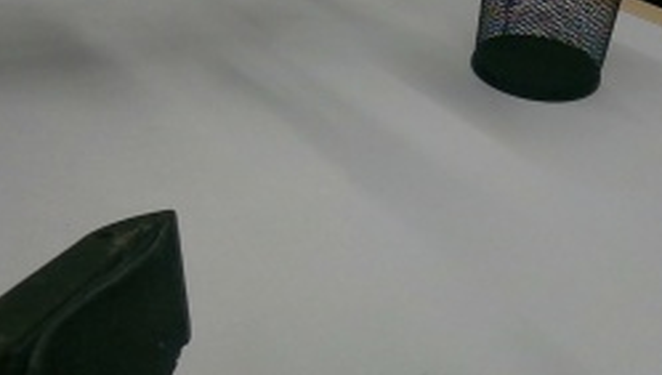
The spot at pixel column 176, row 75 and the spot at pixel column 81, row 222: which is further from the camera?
The spot at pixel column 176, row 75.
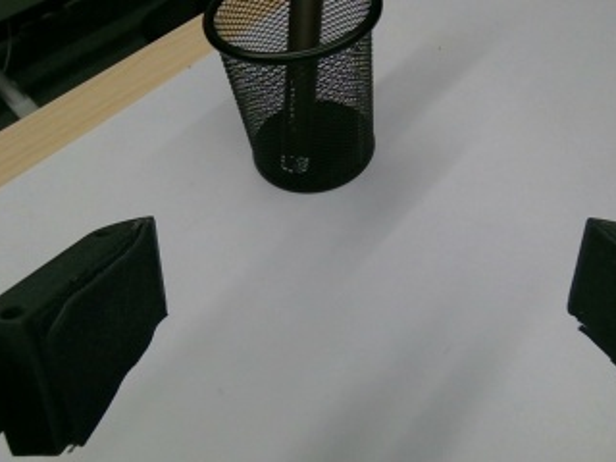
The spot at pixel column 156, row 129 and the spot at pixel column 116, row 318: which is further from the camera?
The spot at pixel column 156, row 129.
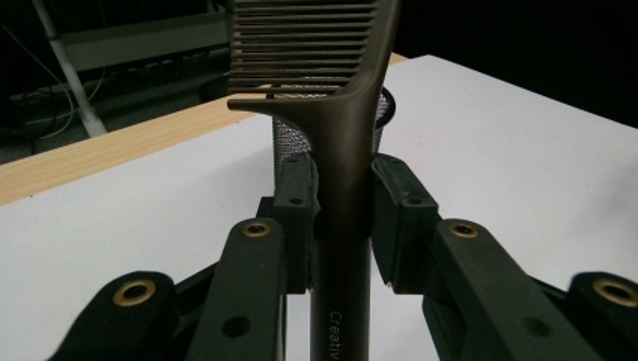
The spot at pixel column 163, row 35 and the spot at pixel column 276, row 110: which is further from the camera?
The spot at pixel column 163, row 35.
